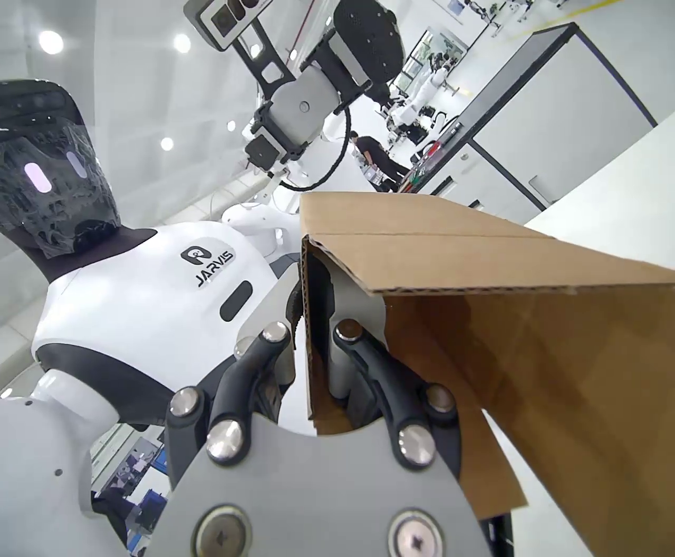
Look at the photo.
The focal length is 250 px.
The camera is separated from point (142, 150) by 3822 mm.
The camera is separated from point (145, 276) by 294 mm.
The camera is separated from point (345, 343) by 78 mm.
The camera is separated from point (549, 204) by 778 mm.
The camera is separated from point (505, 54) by 4193 mm.
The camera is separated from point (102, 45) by 2664 mm.
